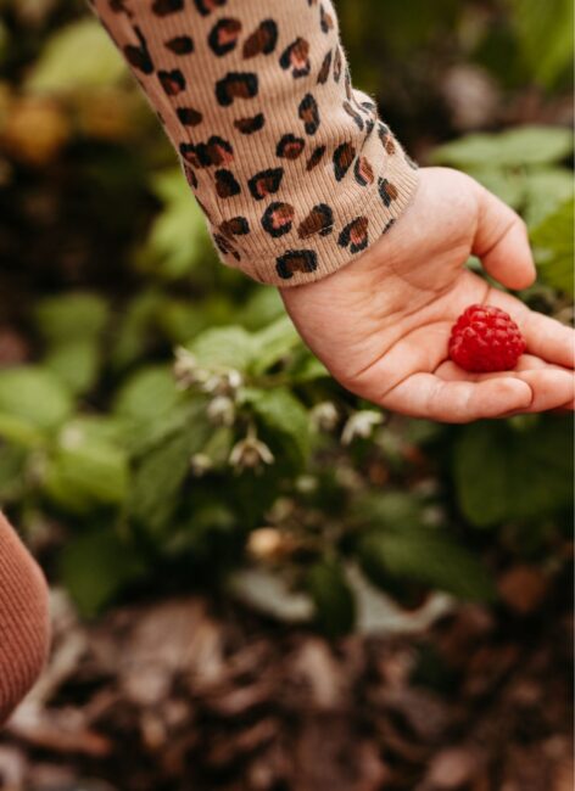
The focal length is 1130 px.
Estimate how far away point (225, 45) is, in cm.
25.2
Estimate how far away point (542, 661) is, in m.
0.41
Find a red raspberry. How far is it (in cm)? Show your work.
Pixel: (486, 340)
Edge pixels: (451, 334), (525, 347)
Apparent span = √((525 − 451)² + (347 − 334)²) = 75 px
Real span ≈ 1.9 cm
Depth = focal length × real span / apparent span = 1130 × 1.9 / 75 = 28.6 cm
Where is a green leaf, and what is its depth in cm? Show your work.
Pixel: (424, 562)
Edge pixels: (359, 545), (492, 583)
Apparent span = √((492 − 359)² + (583 − 545)²) = 138 px
Real span ≈ 4.5 cm
Depth = focal length × real span / apparent span = 1130 × 4.5 / 138 = 36.8 cm
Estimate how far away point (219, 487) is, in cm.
33.9
